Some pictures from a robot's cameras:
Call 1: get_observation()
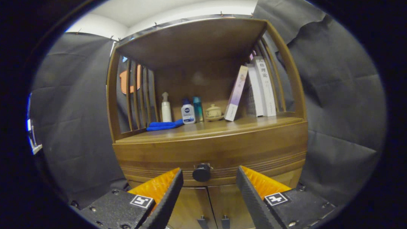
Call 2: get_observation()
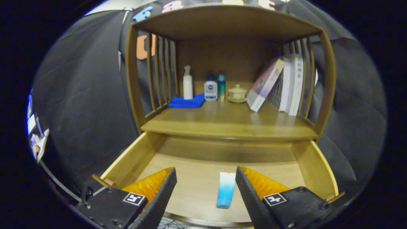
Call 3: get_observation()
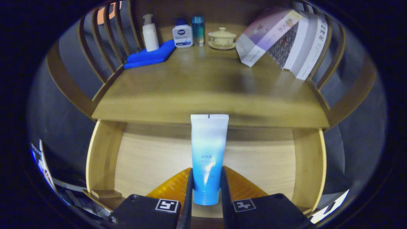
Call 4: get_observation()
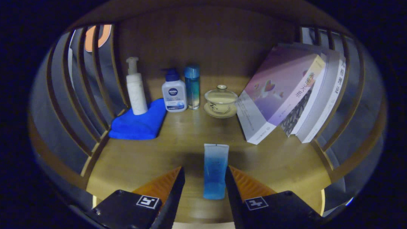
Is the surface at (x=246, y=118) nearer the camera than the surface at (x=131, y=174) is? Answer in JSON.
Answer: {"result": false}
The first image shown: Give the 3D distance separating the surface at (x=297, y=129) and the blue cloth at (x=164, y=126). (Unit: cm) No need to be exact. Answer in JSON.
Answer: {"result_cm": 46}
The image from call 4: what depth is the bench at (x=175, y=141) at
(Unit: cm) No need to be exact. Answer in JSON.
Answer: {"result_cm": 24}
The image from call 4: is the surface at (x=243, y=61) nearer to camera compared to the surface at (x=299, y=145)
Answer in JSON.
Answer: {"result": false}
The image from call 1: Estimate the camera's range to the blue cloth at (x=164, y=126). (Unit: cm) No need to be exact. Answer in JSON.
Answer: {"result_cm": 48}
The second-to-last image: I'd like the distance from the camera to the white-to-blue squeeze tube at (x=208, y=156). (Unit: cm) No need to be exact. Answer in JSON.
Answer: {"result_cm": 11}
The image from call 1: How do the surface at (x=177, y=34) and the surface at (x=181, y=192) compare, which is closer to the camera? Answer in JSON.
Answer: {"result": "surface at (x=181, y=192)"}
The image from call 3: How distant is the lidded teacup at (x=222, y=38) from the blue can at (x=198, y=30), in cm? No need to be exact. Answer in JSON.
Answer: {"result_cm": 9}
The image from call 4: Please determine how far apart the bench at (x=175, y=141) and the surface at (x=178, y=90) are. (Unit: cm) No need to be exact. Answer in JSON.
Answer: {"result_cm": 14}
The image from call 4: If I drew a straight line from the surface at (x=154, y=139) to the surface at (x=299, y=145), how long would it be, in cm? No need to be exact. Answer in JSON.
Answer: {"result_cm": 34}
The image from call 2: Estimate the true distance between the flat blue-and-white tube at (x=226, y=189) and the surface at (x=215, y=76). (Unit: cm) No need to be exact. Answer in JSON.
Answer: {"result_cm": 53}
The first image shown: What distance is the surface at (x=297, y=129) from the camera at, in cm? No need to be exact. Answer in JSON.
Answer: {"result_cm": 22}
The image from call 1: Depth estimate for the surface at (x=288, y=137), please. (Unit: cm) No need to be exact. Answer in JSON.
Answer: {"result_cm": 22}
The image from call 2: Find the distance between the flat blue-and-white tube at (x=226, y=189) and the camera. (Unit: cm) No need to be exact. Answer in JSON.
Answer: {"result_cm": 22}
